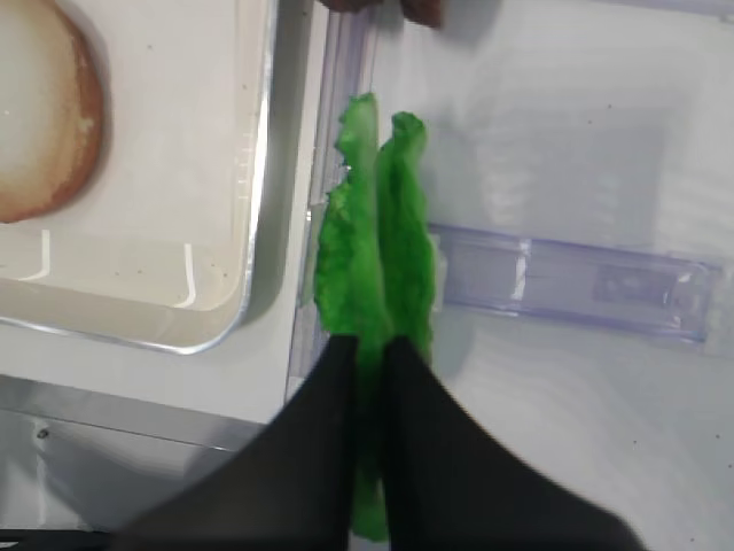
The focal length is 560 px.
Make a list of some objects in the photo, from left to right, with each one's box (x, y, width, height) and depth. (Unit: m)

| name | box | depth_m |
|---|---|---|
| bread bun | [0, 0, 103, 223] | 0.220 |
| beige tray | [0, 0, 276, 354] | 0.244 |
| clear plastic holder | [290, 0, 444, 380] | 0.231 |

